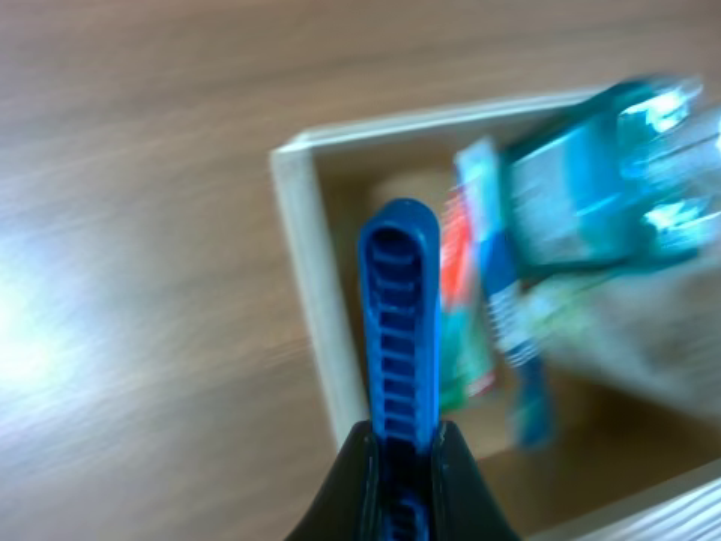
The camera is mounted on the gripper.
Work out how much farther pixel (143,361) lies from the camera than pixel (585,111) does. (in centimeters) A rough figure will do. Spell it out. Eight centimetres
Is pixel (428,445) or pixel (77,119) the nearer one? Pixel (428,445)
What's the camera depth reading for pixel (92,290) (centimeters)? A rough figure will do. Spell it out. Twenty-seven centimetres
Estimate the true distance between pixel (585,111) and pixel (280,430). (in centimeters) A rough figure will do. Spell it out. Twenty-three centimetres
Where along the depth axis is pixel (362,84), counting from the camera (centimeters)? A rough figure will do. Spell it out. Twenty-nine centimetres
